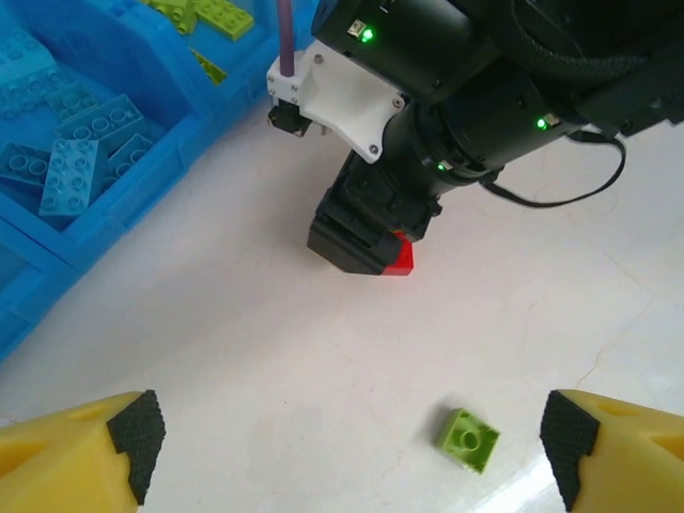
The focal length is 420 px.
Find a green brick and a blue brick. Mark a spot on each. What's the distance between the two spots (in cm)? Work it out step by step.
Green brick: at (466, 440), depth ≈ 29.2 cm
Blue brick: at (77, 170), depth ≈ 30.4 cm
Offset in the image plane ≈ 34.0 cm
Depth offset = 30.4 - 29.2 = 1.2 cm
Straight-line distance = √(offset in the image plane² + depth offset²) = √(34.0² + 1.2²) = 34.0 cm
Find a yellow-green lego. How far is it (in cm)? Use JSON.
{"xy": [221, 15], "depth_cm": 41.7}
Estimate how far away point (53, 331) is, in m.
0.30
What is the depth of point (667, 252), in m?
0.38
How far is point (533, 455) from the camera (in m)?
0.31
